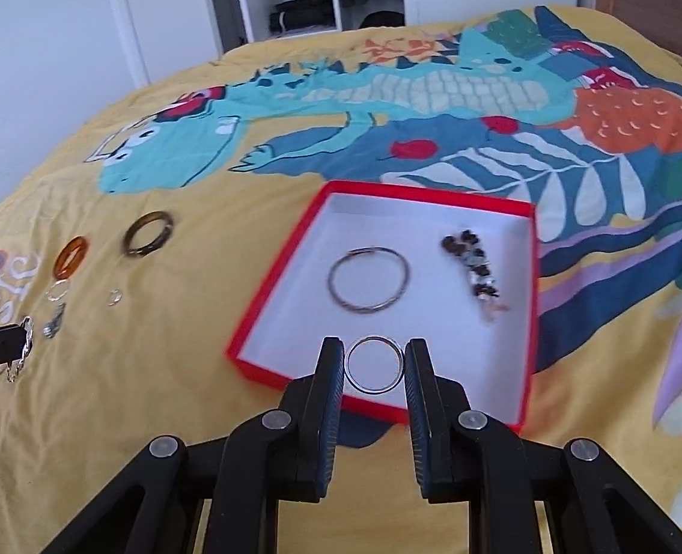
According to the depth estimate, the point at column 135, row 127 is 76.2 centimetres from the camera.
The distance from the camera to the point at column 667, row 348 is 19.4 centimetres.
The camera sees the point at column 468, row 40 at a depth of 77.4 centimetres.
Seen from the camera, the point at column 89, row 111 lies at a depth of 170.3 centimetres.
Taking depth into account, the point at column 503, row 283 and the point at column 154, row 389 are 30.8 centimetres apart.
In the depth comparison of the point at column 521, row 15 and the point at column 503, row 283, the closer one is the point at column 503, row 283.
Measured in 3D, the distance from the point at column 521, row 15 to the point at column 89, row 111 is 226.9 centimetres.
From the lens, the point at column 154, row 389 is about 27.8 centimetres away.
